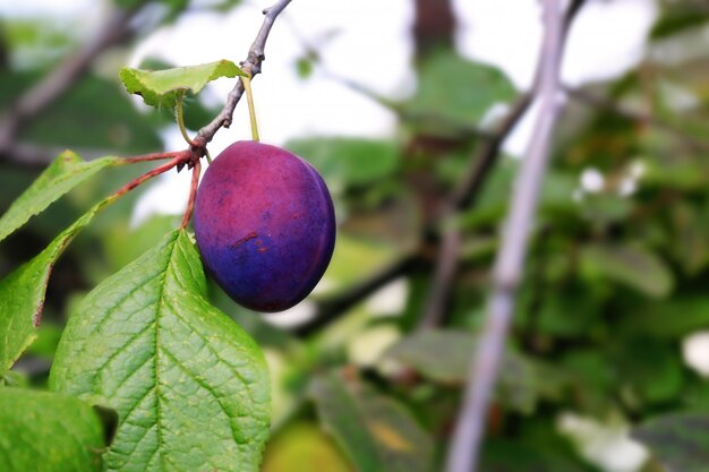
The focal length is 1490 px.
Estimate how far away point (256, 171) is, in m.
0.40
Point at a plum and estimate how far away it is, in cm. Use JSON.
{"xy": [264, 225], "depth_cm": 39.4}
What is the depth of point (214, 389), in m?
0.37
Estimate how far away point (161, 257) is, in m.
0.40
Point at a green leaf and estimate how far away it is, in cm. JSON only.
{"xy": [174, 80], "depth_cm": 36.8}
